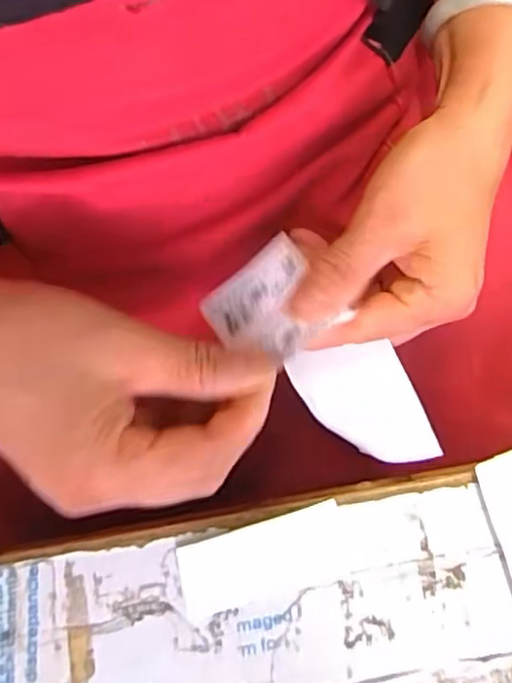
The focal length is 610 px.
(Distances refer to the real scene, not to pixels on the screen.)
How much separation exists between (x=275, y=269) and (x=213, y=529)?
12.7 cm

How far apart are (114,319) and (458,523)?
0.602ft

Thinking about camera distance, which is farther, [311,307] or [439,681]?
[439,681]

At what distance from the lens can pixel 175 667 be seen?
11.85 inches

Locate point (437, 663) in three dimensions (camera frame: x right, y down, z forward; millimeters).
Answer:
(84, 143, 287)

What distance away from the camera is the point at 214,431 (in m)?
0.241

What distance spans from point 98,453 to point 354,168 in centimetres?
18.9

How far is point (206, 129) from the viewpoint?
0.257 m

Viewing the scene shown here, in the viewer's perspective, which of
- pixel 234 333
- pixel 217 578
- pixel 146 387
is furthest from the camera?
pixel 217 578

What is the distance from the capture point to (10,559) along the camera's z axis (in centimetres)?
31.2

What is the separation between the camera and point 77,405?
22.3 cm

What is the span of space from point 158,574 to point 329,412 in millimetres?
107

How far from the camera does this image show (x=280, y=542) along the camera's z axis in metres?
0.300

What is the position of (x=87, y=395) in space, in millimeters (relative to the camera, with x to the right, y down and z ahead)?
(-57, 17, 225)

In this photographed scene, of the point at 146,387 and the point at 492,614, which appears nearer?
the point at 146,387

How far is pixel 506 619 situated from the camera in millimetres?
283

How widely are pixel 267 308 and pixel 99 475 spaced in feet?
0.312

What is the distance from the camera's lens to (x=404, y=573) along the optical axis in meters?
0.293

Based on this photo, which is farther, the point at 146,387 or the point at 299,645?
the point at 299,645

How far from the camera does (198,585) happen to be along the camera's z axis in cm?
30.3

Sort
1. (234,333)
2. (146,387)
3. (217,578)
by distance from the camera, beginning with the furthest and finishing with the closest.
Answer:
(217,578) > (234,333) > (146,387)

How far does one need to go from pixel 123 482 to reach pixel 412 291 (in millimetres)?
131

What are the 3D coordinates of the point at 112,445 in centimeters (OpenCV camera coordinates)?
(-4.8, 3.4, 22.4)
